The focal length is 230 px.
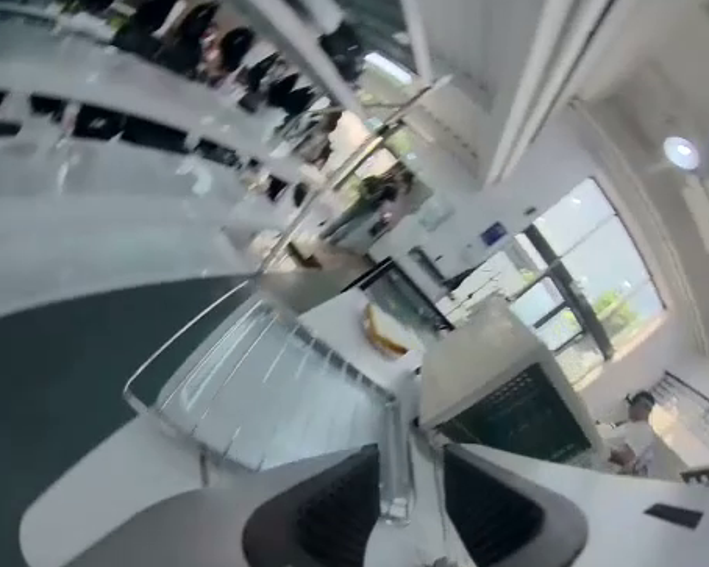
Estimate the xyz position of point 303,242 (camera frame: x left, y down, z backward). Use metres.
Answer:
(0.649, -0.522, -3.109)

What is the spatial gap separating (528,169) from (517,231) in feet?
3.768

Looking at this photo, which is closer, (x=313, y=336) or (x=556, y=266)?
(x=313, y=336)

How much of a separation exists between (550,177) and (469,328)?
14.844 ft

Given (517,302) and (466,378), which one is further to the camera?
(517,302)

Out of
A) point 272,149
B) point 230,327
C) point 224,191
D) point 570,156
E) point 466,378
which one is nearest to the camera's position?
point 230,327

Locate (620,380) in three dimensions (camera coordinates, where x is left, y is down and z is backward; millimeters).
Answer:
(-4993, 1634, -2450)

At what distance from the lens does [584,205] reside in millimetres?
3003

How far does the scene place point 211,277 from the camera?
1483 mm

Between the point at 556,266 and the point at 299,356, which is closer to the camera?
the point at 299,356

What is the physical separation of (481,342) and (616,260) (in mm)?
5098

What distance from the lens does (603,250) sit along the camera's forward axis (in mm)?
2888

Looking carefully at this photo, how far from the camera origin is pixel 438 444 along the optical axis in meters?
0.326

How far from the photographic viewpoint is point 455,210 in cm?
386.3

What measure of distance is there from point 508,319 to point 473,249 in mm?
3897

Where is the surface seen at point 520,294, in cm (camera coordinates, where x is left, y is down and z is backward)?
(-293.9, 9.9, -356.4)

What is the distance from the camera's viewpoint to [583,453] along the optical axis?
0.269m

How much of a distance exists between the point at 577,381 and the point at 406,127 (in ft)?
19.719

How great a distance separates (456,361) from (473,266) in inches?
152.94

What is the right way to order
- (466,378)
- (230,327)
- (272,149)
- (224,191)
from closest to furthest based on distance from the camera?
1. (230,327)
2. (466,378)
3. (272,149)
4. (224,191)

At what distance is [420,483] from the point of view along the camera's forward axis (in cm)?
27.1

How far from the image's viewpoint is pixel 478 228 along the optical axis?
3746mm

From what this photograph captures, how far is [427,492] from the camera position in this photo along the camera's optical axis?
260mm
